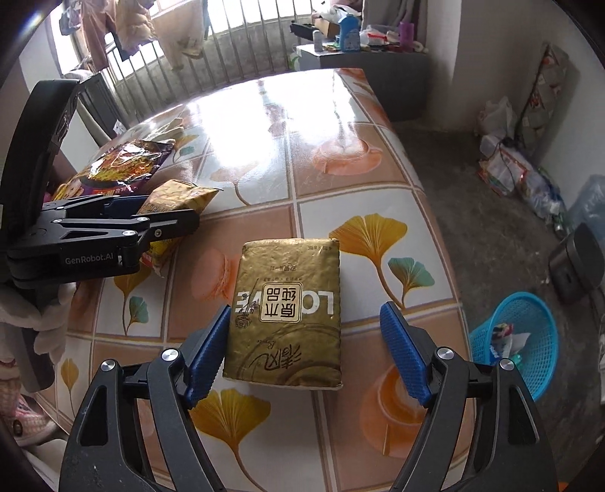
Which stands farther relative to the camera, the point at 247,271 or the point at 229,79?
the point at 229,79

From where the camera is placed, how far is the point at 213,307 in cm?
13.5

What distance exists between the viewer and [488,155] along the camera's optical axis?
83.4 centimetres

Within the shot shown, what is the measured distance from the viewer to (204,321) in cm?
13.1

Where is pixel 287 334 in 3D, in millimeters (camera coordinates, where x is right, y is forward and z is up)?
(-9, 92, -35)

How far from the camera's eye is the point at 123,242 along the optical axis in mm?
84

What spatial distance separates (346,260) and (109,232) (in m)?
0.135

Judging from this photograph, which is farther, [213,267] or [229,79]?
[229,79]

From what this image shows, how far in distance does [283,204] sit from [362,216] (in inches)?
2.28

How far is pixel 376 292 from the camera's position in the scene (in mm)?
128

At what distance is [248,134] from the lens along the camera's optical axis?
236mm

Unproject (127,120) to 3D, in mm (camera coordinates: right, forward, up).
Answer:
(-1637, 1375, 1157)

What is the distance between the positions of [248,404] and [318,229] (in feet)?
0.382

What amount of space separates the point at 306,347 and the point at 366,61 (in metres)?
1.098

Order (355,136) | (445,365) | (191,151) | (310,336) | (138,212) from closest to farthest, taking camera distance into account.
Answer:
(445,365) < (310,336) < (138,212) < (355,136) < (191,151)

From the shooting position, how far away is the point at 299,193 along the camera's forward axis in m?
0.174

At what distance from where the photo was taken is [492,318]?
1.141 ft

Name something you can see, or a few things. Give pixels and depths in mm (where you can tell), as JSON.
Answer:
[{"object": "gold tissue pack", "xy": [287, 303], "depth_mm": 99}, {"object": "black bin", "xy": [578, 265]}, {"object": "blue basket", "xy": [529, 326]}]
